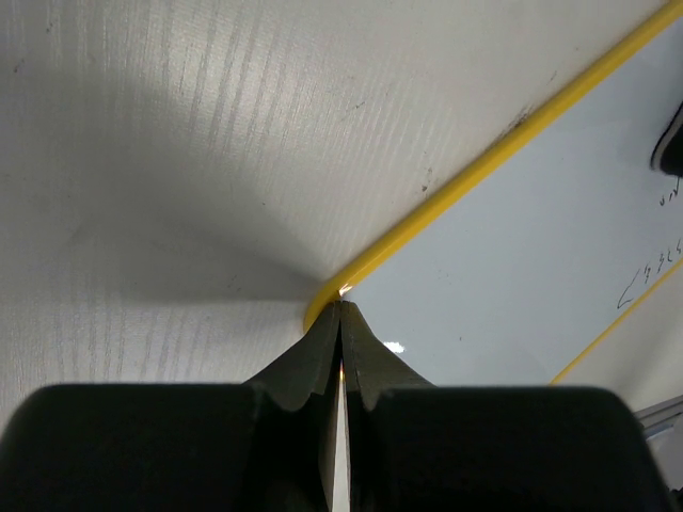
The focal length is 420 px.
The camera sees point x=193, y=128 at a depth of 10.3 centimetres.
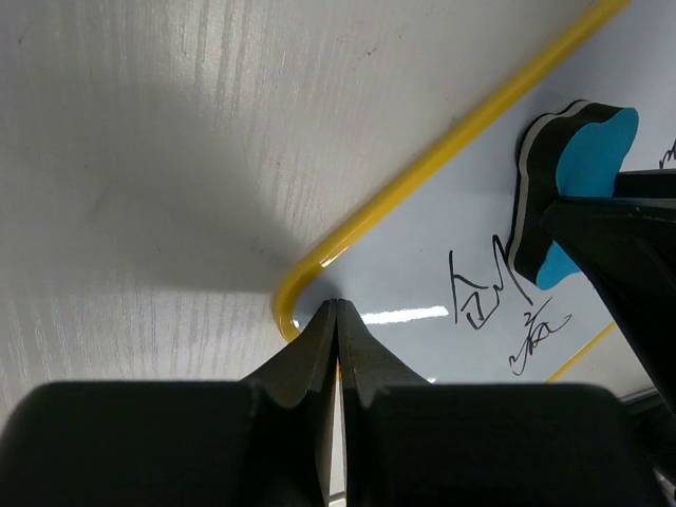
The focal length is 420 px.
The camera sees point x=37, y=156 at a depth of 9.3 centimetres.
